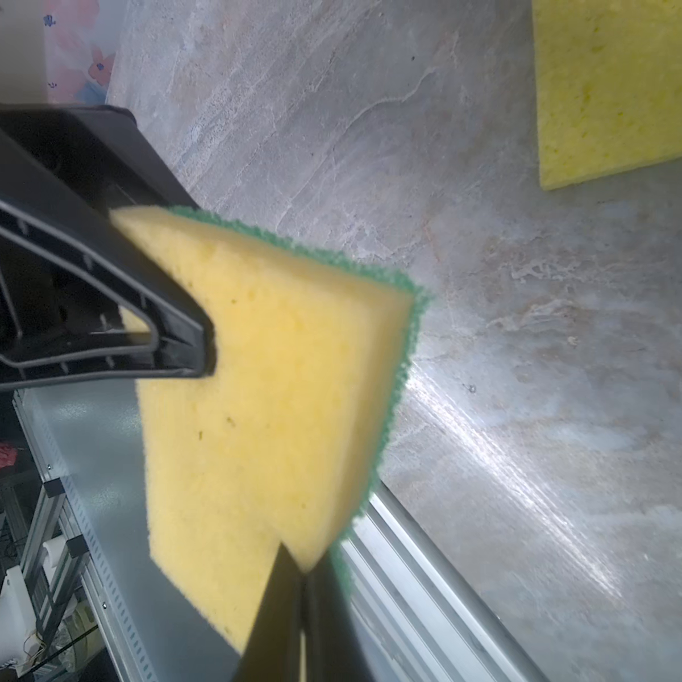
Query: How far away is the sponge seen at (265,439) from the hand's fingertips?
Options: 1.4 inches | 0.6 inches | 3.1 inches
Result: 1.4 inches
